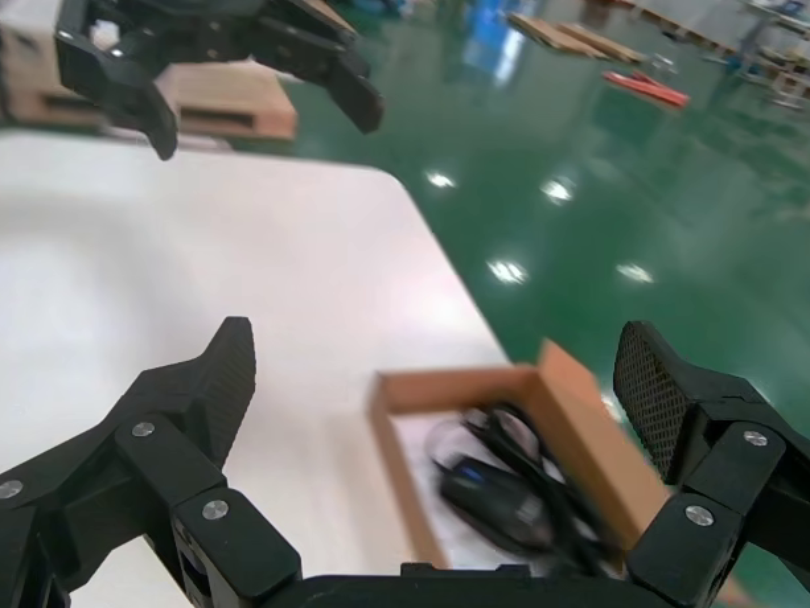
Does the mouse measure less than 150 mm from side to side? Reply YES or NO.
YES
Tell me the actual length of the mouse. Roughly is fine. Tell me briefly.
Roughly 107 mm.
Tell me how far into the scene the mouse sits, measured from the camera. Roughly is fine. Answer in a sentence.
The mouse sits about 495 mm away.
